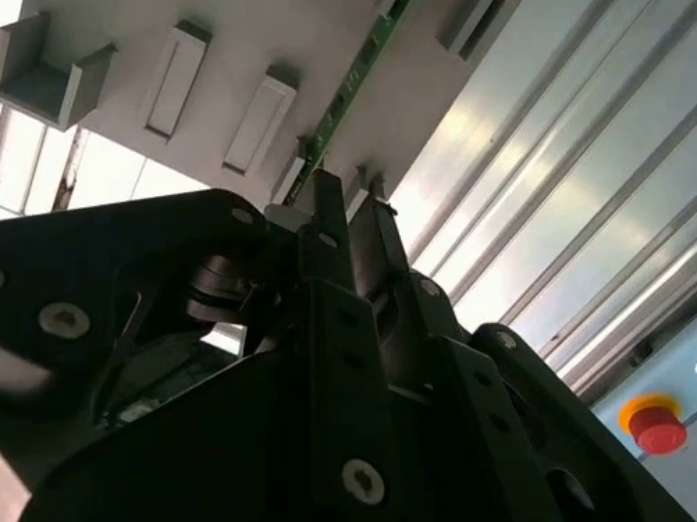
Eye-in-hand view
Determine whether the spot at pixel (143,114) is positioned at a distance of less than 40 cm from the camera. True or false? True.
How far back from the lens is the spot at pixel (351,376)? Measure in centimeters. 8.2 cm.
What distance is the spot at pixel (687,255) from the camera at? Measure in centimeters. 33.7 cm.
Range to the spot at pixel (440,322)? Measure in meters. 0.119 m.
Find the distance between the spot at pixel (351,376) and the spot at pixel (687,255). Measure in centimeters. 32.5 cm.
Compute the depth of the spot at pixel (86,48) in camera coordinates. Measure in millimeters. 257 mm.
